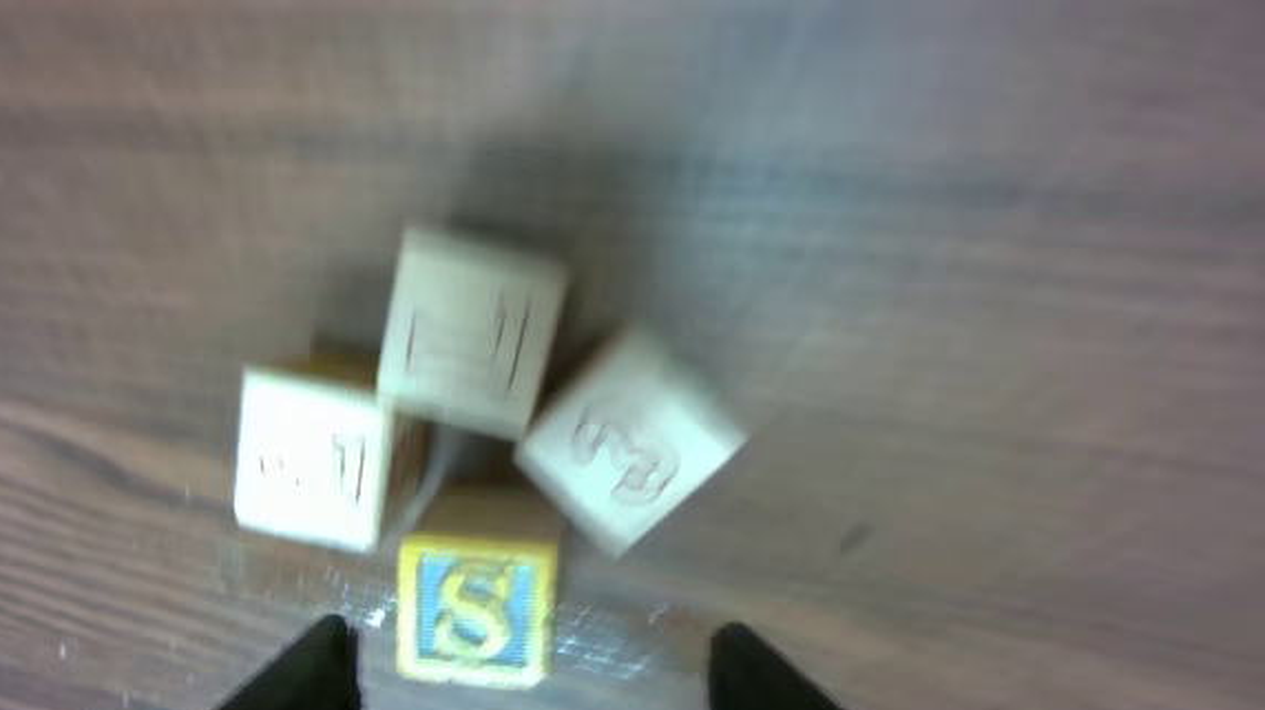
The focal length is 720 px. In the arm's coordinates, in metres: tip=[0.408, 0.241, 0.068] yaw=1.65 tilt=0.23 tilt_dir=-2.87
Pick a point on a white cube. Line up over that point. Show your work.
White cube: at (633, 434)
Spot straight below the gripper: (562, 523)
Offset right in the picture ~ 0.013 m
Offset up in the picture ~ 0.020 m
Picture right, in the arm's axes = (cos(yaw), sin(yaw)) = (cos(1.65), sin(1.65)) = (-0.079, 0.997)
Picture up, in the arm's axes = (-sin(yaw), cos(yaw)) = (-0.997, -0.079)
Move = offset right * picture right + offset up * picture up = 0.013 * (-0.079, 0.997) + 0.020 * (-0.997, -0.079) = (-0.021, 0.011) m
Goal = tip + move = (0.408, 0.241) + (-0.021, 0.011) = (0.387, 0.252) m
Distance to move = sqrt((-0.021)**2 + 0.011**2) = 0.024 m
Already lined up (within 0.02 m)? 0.024 >= 0.02, so no
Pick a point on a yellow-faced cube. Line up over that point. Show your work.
Yellow-faced cube: at (481, 549)
Spot straight below the gripper: (562, 523)
Offset right in the picture ~ -0.015 m
Offset up in the picture ~ -0.003 m
Picture right, in the arm's axes = (cos(yaw), sin(yaw)) = (cos(1.65), sin(1.65)) = (-0.079, 0.997)
Picture up, in the arm's axes = (-sin(yaw), cos(yaw)) = (-0.997, -0.079)
Move = offset right * picture right + offset up * picture up = -0.015 * (-0.079, 0.997) + (-0.003) * (-0.997, -0.079) = (0.004, -0.015) m
Goal = tip + move = (0.408, 0.241) + (0.004, -0.015) = (0.412, 0.226) m
Distance to move = sqrt(0.004**2 + (-0.015)**2) = 0.016 m
Already lined up (within 0.02 m)? 0.016 < 0.02, so yes
